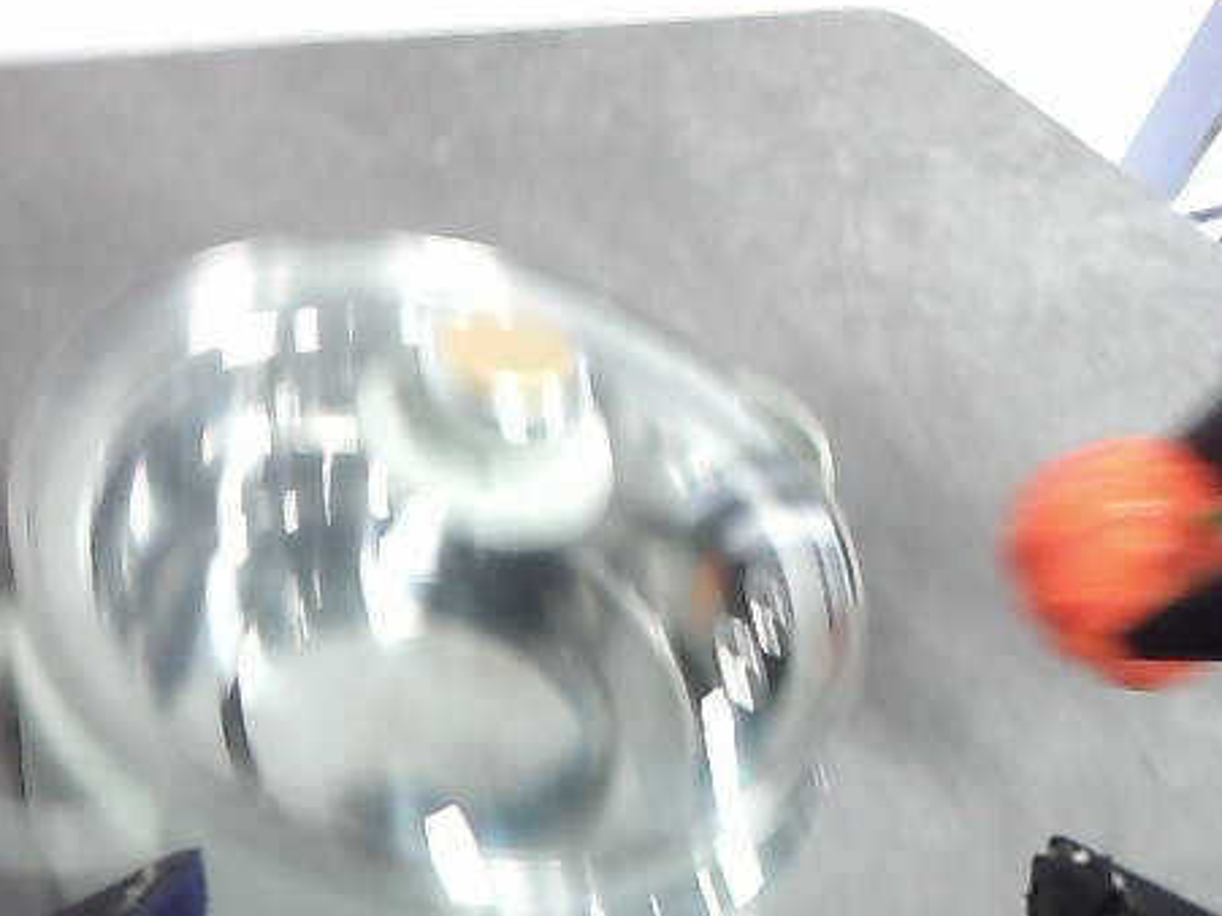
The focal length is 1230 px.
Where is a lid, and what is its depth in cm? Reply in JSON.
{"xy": [426, 659], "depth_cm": 48.9}
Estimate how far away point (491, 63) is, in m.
0.857
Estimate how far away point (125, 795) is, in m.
0.300
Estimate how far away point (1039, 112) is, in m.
1.058
